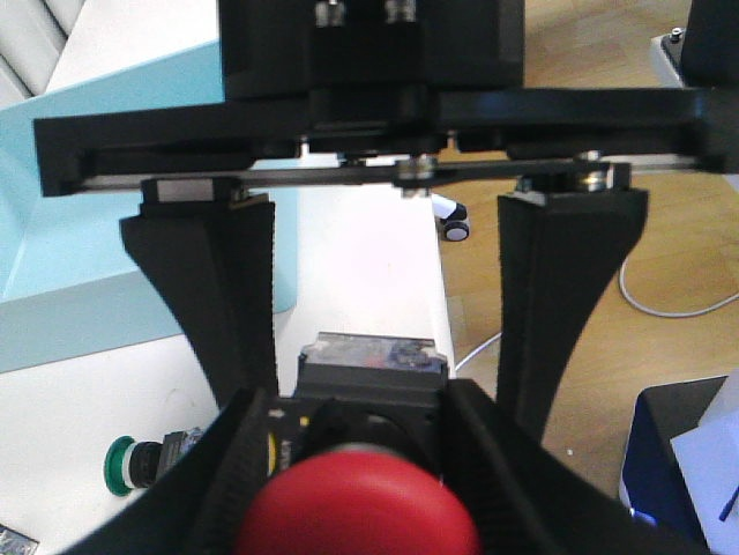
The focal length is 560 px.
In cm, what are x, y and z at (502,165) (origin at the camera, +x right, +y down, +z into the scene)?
(2.9, -1.9, 12.3)

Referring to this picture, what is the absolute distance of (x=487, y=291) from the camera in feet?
4.10

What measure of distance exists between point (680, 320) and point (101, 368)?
1044 millimetres

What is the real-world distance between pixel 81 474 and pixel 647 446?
755 millimetres

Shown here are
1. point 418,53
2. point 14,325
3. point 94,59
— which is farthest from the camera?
point 94,59

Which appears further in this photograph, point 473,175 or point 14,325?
point 14,325

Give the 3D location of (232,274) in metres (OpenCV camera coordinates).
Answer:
(-0.031, 0.005, 0.129)

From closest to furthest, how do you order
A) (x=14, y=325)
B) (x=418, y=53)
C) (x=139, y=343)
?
(x=418, y=53)
(x=14, y=325)
(x=139, y=343)

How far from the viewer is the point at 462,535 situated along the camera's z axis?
7.3 cm

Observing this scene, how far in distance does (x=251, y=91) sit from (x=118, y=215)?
1.615ft

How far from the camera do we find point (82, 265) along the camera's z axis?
1.722ft

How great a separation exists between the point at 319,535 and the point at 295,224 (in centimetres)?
40.0

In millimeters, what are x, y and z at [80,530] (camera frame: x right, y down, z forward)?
(-194, 186, 382)

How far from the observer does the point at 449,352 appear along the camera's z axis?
1.256 feet

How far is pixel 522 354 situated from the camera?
0.419 feet

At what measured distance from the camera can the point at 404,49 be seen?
0.10m

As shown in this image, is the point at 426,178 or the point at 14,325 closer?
the point at 426,178

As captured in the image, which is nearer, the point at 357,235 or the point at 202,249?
the point at 202,249

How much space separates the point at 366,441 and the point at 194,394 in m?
0.36

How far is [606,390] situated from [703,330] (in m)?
0.22

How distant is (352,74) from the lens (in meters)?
0.10

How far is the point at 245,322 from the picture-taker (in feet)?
0.45

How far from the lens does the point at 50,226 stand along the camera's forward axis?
0.57 meters
